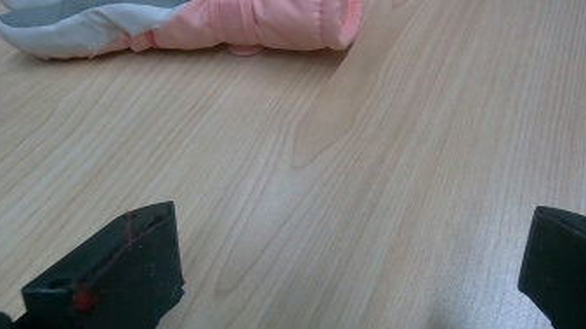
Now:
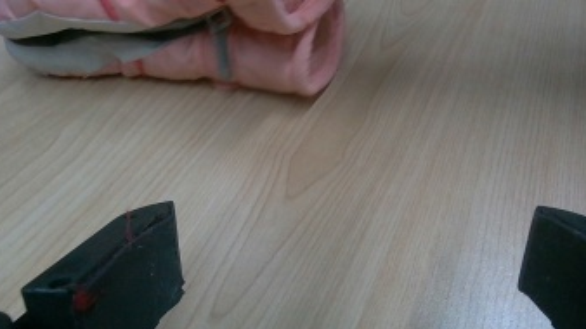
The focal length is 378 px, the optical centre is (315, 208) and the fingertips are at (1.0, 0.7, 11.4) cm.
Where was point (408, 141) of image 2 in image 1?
[421, 105]
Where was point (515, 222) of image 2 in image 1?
[538, 191]
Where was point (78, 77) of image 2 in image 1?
[83, 57]
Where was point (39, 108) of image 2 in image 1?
[34, 79]
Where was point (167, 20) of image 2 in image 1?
out of view
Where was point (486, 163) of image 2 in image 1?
[506, 128]
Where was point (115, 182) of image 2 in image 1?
[115, 155]
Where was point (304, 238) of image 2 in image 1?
[311, 210]
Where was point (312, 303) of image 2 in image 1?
[321, 279]
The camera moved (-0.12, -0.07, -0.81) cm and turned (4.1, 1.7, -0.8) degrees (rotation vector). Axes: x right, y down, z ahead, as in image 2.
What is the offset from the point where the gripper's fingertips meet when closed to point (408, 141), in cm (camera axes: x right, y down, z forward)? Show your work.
In image 1: (421, 105)
Lens distortion: small
Corrected for the turn = (421, 105) rotated by (-4.1, -1.7, 0.8) degrees = (409, 136)
Parallax in y = 136 - 141 = -5 px, too small to triangulate
Depth ≈ 18.3 cm
Right of the camera = (x - centre x) * depth / focal length = (408 - 315) * 18.3 / 378 = 4.5 cm
Down from the camera = (y - centre y) * depth / focal length = (141 - 208) * 18.3 / 378 = -3.2 cm
Offset = (right, down, depth) - fingertips = (4.5, -3.2, 18.3) - (1.0, 0.7, 11.4) = (3.5, -3.9, 6.9) cm
If I closed now, would that point be between the fingertips? no
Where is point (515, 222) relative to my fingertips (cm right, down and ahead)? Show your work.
In image 1: (538, 191)
Lens distortion: small
Corrected for the turn = (538, 191) rotated by (-4.1, -1.7, 0.8) degrees = (523, 221)
Parallax in x = 523 - 515 = 8 px, too small to triangulate
Depth ≈ 15.3 cm
Right of the camera = (x - centre x) * depth / focal length = (515 - 315) * 15.3 / 378 = 8.1 cm
Down from the camera = (y - centre y) * depth / focal length = (222 - 208) * 15.3 / 378 = 0.6 cm
Offset = (right, down, depth) - fingertips = (8.1, 0.6, 15.3) - (1.0, 0.7, 11.4) = (7.1, -0.1, 3.9) cm
If I closed now, would that point be between the fingertips? no
